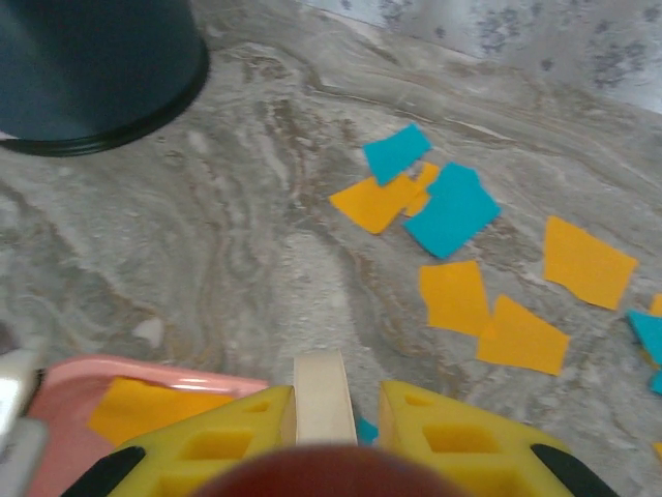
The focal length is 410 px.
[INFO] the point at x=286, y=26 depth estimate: 46.5 centimetres
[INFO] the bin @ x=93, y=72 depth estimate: 31.0 centimetres
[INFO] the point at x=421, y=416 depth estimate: 7.2 centimetres
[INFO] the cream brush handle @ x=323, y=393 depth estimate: 9.7 centimetres
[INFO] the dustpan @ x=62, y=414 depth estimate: 21.7 centimetres
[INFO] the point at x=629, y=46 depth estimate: 36.4 centimetres
